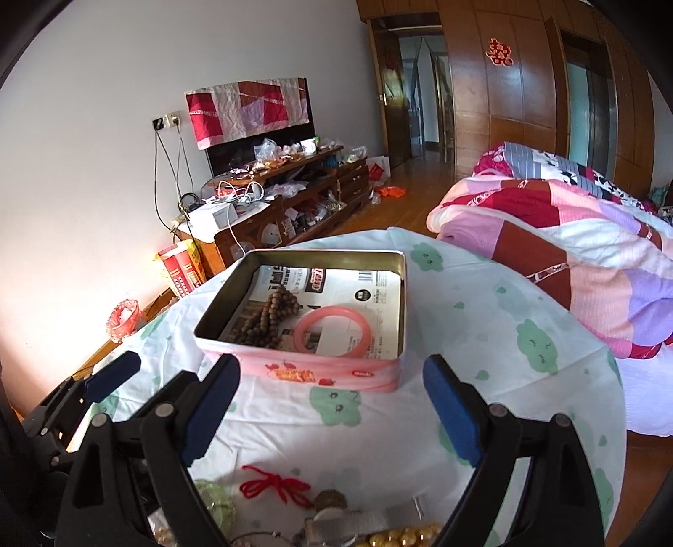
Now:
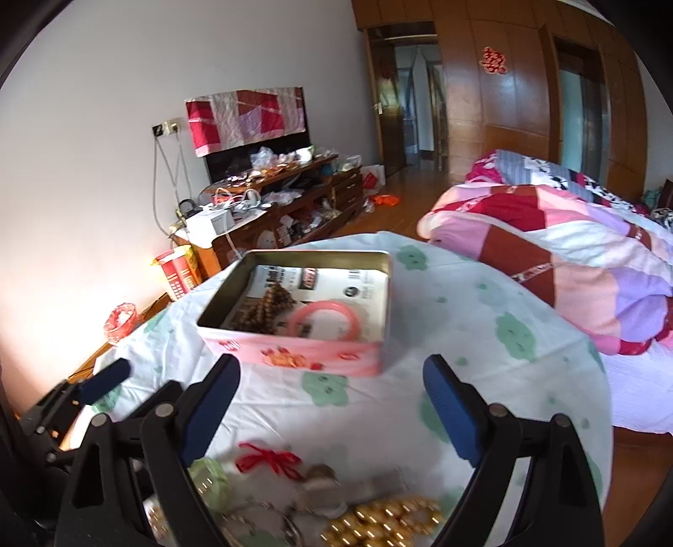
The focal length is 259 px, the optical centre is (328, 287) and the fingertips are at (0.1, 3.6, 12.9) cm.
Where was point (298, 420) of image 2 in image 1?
[305, 440]
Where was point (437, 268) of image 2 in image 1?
[454, 269]
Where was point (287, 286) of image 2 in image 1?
[293, 288]
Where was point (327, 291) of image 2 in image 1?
[336, 295]
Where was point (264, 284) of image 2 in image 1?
[268, 286]
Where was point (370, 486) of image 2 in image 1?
[385, 515]
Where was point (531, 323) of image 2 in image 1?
[552, 332]
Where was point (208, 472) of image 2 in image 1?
[210, 497]
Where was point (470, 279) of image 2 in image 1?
[488, 282]
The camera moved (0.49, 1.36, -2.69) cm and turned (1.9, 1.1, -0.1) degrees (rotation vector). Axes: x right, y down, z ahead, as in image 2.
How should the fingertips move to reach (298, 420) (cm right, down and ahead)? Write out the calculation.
In image 1: (305, 440)
Lens distortion: too large to triangulate
Estimated depth ≈ 20.1 cm
Right of the camera ≈ -2.6 cm
Down from the camera ≈ 11.5 cm
Offset = (right, down, depth) − fingertips = (-2.6, 11.5, 20.1) − (0.1, 3.6, 12.9) = (-2.7, 7.9, 7.2) cm
Would the fingertips close on that exact spot? no
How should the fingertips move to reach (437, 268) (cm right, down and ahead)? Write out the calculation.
In image 1: (454, 269)
Lens distortion: too large to triangulate
Estimated depth ≈ 33.6 cm
Right of the camera ≈ 15.2 cm
Down from the camera ≈ -2.6 cm
Offset = (right, down, depth) − fingertips = (15.2, -2.6, 33.6) − (0.1, 3.6, 12.9) = (15.1, -6.2, 20.7) cm
Would the fingertips close on that exact spot? no
